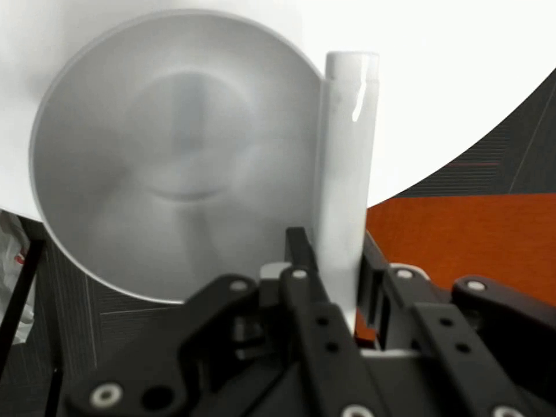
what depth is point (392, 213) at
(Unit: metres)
1.29 metres
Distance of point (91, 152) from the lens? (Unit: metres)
0.24 metres
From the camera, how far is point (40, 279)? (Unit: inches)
44 inches
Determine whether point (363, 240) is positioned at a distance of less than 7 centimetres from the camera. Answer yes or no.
no
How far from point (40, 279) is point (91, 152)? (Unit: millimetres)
1048 millimetres
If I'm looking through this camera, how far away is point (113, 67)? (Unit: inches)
9 inches
